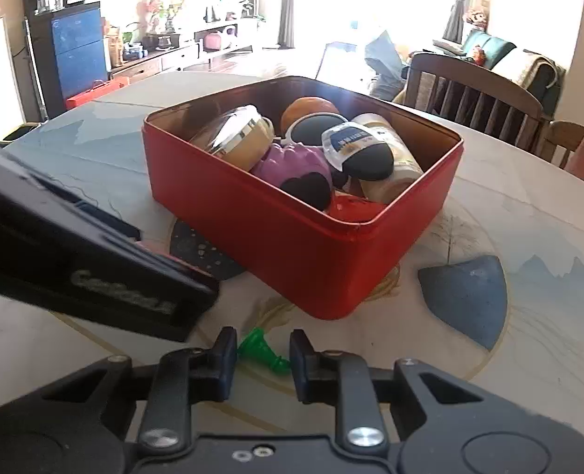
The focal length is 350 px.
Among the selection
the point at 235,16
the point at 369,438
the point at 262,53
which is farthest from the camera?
the point at 262,53

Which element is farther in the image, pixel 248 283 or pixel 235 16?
pixel 235 16

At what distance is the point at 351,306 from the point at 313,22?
4.769 m

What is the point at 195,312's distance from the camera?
0.096 m

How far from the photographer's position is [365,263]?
6.28 inches

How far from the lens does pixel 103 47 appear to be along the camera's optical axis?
1.781 m

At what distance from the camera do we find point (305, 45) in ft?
13.667

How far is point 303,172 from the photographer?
0.656ft

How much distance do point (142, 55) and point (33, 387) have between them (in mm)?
2800

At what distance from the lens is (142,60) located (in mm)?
2202

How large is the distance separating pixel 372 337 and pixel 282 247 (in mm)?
66

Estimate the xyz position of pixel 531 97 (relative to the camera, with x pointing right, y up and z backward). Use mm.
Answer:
(712, 421, -785)

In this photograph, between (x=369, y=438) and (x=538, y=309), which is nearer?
(x=369, y=438)

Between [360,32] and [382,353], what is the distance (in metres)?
3.500

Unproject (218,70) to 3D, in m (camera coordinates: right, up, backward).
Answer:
(-0.713, 1.700, -3.185)

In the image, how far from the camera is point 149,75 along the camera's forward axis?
7.682ft

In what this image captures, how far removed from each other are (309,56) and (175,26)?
185.5 cm

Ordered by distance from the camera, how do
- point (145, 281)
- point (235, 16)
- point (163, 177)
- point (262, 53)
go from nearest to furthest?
1. point (145, 281)
2. point (163, 177)
3. point (235, 16)
4. point (262, 53)

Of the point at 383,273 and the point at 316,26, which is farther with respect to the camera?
the point at 316,26

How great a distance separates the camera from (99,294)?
0.070 meters

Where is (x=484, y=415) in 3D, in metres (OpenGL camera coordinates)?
(0.042, -0.036, -0.058)

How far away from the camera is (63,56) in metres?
1.509

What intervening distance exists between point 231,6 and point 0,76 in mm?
2854
